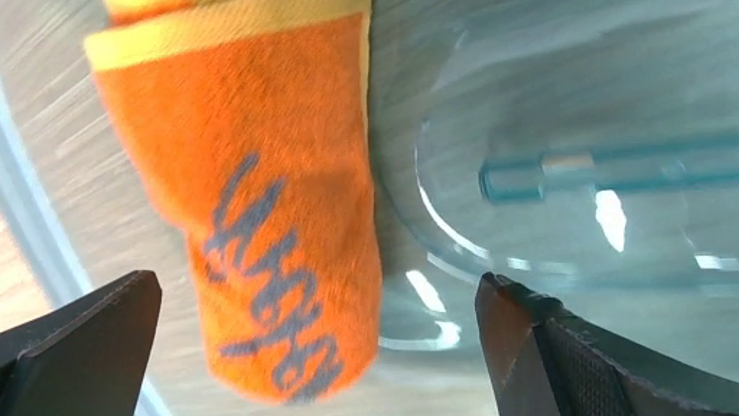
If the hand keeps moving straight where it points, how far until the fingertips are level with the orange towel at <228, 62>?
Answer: 1.6 in
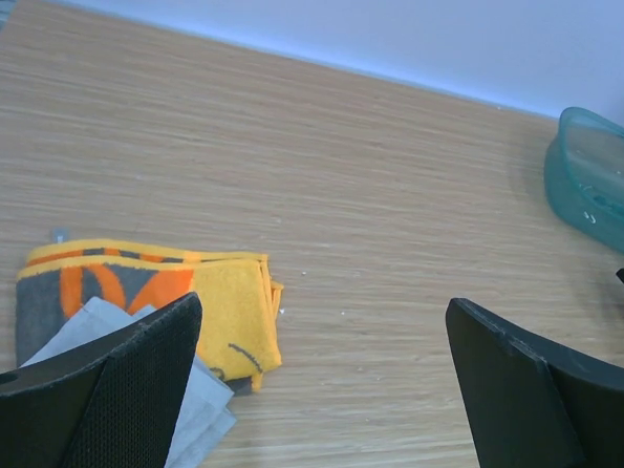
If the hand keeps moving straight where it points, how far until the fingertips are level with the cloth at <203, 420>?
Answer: 1.0 in
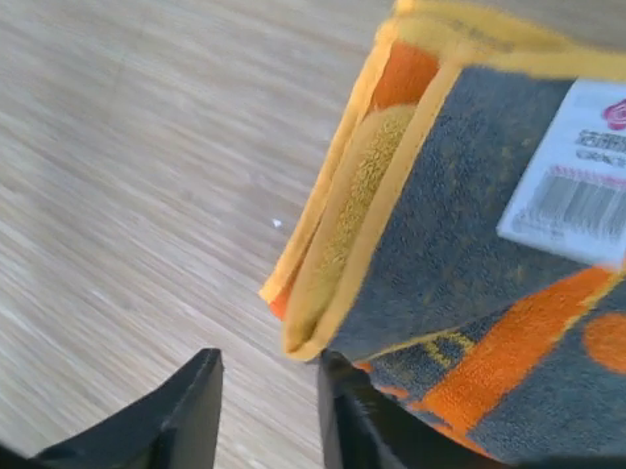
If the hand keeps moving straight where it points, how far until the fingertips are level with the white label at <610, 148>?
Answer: 1.2 in
